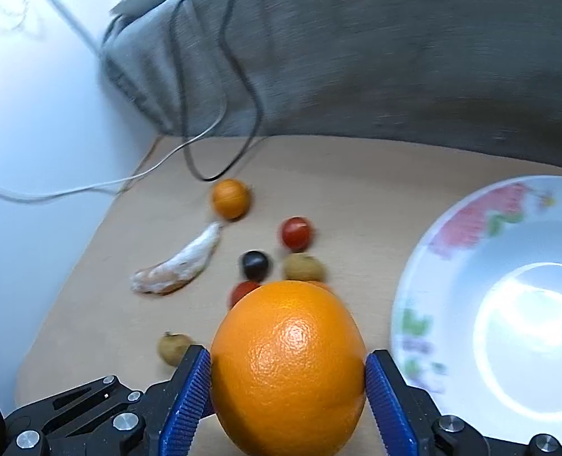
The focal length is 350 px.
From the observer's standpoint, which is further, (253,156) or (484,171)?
(253,156)

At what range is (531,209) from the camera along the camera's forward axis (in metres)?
0.171

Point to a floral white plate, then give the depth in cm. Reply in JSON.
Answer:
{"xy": [546, 244], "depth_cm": 16.3}

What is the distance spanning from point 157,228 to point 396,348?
0.305 m

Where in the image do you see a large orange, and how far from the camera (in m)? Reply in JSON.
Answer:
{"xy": [288, 371], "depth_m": 0.102}

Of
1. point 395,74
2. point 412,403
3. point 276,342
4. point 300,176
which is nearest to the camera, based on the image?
point 412,403

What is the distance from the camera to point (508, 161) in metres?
0.221

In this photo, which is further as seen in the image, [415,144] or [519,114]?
[415,144]

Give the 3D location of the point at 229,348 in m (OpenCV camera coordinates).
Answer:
(-0.018, 0.042, 0.115)

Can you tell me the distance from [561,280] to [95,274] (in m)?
0.468

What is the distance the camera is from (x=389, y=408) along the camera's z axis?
0.083 metres

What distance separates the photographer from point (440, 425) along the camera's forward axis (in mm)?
68

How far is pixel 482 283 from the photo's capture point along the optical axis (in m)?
0.174

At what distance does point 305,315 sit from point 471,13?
19.1cm

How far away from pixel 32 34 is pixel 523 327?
23.22 inches

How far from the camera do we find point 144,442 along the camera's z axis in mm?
65

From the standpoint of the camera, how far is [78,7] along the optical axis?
0.351 meters

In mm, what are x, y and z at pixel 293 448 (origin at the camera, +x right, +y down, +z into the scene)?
(4, 72, 97)

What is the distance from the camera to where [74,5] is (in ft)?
1.132
